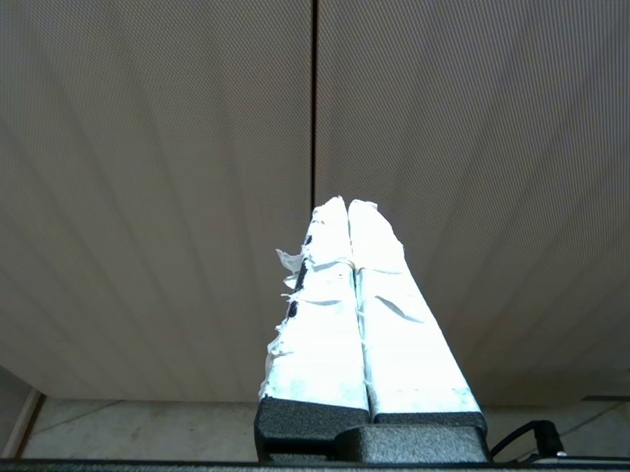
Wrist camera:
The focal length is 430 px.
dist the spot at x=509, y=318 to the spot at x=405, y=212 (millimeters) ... 217
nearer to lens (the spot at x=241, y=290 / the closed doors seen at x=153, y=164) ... closed doors seen at x=153, y=164
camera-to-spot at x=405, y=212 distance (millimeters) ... 318
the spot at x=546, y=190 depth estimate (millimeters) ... 300
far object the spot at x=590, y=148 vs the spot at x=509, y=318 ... spot at x=509, y=318
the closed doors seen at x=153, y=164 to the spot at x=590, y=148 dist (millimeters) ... 282
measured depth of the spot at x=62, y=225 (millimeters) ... 338
